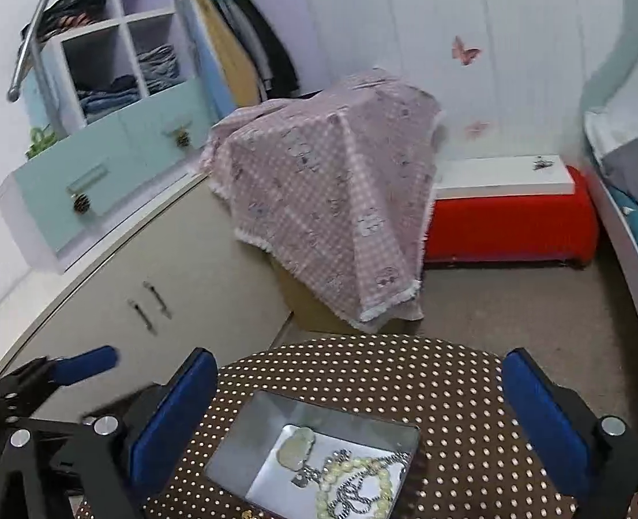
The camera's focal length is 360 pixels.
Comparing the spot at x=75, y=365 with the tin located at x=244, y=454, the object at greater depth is the tin located at x=244, y=454.
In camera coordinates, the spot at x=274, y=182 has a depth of 103.5 centimeters.
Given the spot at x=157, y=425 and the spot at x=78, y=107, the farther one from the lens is the spot at x=78, y=107.
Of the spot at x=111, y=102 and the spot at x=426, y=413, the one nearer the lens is the spot at x=426, y=413.
